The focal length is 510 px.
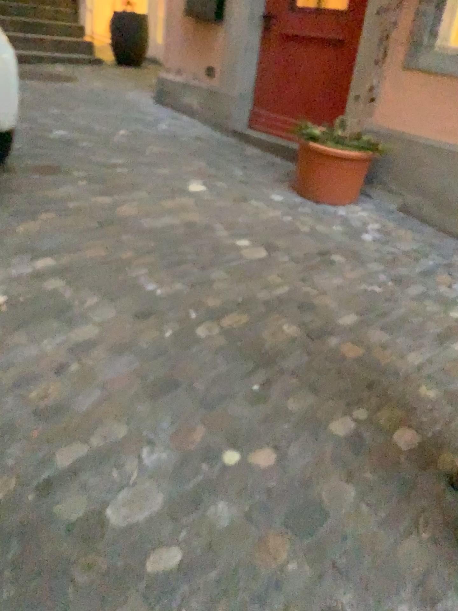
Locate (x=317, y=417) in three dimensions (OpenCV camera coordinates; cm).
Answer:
(29, 38, 166)

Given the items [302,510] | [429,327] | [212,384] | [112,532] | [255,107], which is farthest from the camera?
[255,107]

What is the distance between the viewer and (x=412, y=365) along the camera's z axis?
1.98 metres

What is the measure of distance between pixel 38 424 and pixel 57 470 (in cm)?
18

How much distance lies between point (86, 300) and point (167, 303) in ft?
1.04

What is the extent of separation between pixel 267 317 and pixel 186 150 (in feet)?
7.42

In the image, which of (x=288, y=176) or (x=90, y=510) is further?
(x=288, y=176)

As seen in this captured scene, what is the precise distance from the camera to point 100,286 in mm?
2113

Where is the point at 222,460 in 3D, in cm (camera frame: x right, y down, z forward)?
(-2, 46, 145)

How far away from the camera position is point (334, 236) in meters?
2.94

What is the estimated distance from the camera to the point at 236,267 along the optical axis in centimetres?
244

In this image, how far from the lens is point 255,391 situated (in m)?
1.71

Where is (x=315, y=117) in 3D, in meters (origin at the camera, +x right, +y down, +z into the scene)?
(0.67, -1.41, 3.98)

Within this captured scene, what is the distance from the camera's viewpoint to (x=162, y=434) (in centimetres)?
149

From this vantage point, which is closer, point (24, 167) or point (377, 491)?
point (377, 491)

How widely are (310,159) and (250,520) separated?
2.49m

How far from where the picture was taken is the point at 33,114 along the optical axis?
4113mm

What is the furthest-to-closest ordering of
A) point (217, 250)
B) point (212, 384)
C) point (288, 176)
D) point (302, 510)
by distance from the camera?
point (288, 176)
point (217, 250)
point (212, 384)
point (302, 510)

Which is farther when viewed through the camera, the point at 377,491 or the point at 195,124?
the point at 195,124

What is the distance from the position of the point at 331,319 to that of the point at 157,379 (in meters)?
0.84

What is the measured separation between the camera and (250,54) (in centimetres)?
423

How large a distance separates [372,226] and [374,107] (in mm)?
846

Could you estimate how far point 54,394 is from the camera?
5.15ft
